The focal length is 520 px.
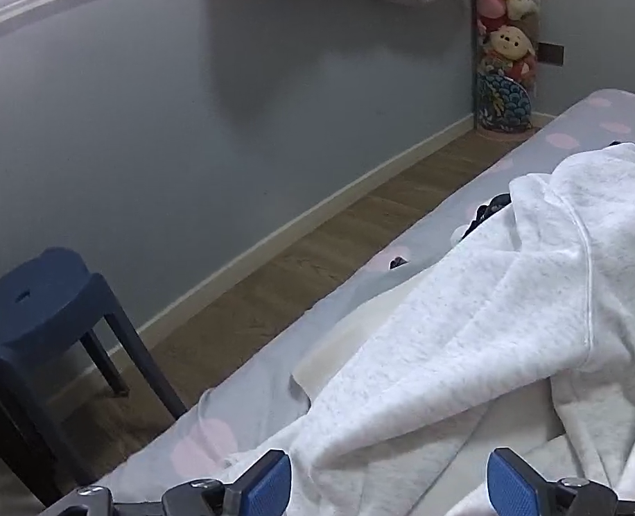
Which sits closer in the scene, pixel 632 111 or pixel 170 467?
pixel 170 467

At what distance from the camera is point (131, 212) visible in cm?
114.9

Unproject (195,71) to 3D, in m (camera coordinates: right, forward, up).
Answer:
(-0.298, 1.155, 0.448)

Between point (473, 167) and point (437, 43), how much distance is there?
500 mm

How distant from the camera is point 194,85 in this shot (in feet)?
3.83

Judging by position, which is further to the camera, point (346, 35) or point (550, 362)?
point (346, 35)

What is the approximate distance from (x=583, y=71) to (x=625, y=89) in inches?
7.66

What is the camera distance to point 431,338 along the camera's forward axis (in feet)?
0.88

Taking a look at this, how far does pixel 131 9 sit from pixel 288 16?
0.45m

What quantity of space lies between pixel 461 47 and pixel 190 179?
1283 millimetres

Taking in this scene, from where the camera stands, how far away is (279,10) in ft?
4.12

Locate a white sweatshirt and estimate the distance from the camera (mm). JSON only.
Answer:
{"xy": [535, 346], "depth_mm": 235}

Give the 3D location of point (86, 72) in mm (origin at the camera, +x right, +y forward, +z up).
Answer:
(-494, 967, 403)

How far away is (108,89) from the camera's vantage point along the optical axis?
101.7cm

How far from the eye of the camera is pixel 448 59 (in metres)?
1.87

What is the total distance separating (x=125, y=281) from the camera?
1.18m

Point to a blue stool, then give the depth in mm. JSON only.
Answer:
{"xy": [43, 318], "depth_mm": 712}

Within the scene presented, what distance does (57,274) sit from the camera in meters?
0.81

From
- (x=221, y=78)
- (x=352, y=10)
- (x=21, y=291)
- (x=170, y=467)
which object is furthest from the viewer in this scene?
(x=352, y=10)
